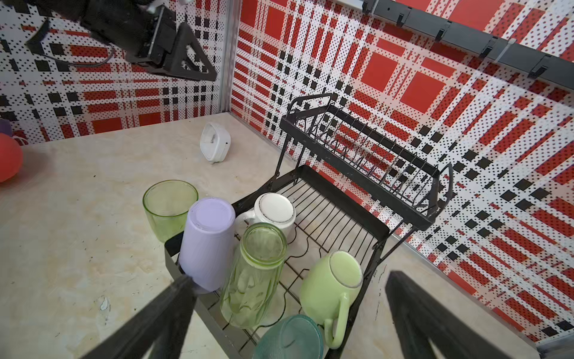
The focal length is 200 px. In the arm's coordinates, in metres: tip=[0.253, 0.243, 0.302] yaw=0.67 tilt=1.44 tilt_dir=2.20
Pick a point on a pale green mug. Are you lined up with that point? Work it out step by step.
Pale green mug: pixel (331, 284)
Where the gripper would land if it went straight down: below the picture
Offset right in the picture ≈ 0.118 m
Offset up in the picture ≈ 0.106 m
Picture right, in the arm's axes = (cos(yaw), sin(yaw)) = (cos(0.67), sin(0.67)) = (0.784, 0.621)
Picture up, in the arm's axes = (-sin(yaw), cos(yaw)) = (-0.621, 0.784)
Move = offset right * picture right + offset up * picture up = 0.118 * (0.784, 0.621) + 0.106 * (-0.621, 0.784) = (0.027, 0.156) m
New position = tip + move = (0.253, 0.243) + (0.027, 0.156) = (0.280, 0.399) m
Distance to move = sqrt(0.027^2 + 0.156^2) = 0.158 m
Lined up (within 0.02 m)? 0.158 >= 0.02, so no
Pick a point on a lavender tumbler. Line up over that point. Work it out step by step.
Lavender tumbler: pixel (206, 253)
Where the gripper would land if it went straight down: below the picture
Offset right in the picture ≈ -0.065 m
Offset up in the picture ≈ 0.123 m
Picture right, in the arm's axes = (cos(yaw), sin(yaw)) = (cos(0.67), sin(0.67)) = (0.784, 0.621)
Picture up, in the arm's axes = (-sin(yaw), cos(yaw)) = (-0.621, 0.784)
Move = offset right * picture right + offset up * picture up = -0.065 * (0.784, 0.621) + 0.123 * (-0.621, 0.784) = (-0.127, 0.056) m
New position = tip + move = (0.253, 0.243) + (-0.127, 0.056) = (0.126, 0.299) m
Distance to move = sqrt((-0.127)^2 + 0.056^2) = 0.139 m
Lined up to begin with (within 0.02 m)? 0.139 >= 0.02, so no
